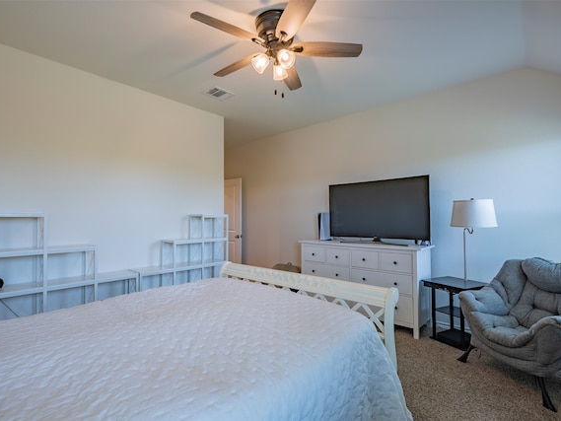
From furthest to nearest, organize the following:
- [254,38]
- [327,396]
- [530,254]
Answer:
[530,254], [254,38], [327,396]

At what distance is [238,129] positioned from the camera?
465 centimetres

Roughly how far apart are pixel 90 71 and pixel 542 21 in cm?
376

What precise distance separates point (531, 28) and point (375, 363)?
2589mm

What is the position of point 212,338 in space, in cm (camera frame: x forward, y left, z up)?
(124, 29, -55)

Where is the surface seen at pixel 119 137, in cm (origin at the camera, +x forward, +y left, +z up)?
(308, 174, 79)

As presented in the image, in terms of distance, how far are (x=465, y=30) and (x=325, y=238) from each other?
267 centimetres

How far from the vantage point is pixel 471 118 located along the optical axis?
3123 millimetres

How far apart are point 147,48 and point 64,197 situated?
157cm

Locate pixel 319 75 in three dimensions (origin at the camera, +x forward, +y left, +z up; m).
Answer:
(2.87, -0.39, 1.33)

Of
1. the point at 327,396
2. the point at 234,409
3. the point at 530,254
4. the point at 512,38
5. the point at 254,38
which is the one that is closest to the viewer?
the point at 234,409

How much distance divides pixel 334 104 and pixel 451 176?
62.4 inches

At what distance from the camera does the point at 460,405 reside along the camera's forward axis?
75.0 inches

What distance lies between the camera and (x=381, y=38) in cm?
228

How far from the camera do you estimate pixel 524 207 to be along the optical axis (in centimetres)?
282

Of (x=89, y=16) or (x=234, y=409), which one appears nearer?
(x=234, y=409)

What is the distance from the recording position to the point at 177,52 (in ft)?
8.14

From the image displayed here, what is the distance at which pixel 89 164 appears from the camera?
2852mm

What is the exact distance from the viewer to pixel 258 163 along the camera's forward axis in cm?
527

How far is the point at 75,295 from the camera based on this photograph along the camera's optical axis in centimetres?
277

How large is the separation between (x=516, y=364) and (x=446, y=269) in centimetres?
135

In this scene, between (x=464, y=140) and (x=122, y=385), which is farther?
(x=464, y=140)

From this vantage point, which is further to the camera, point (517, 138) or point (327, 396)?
point (517, 138)
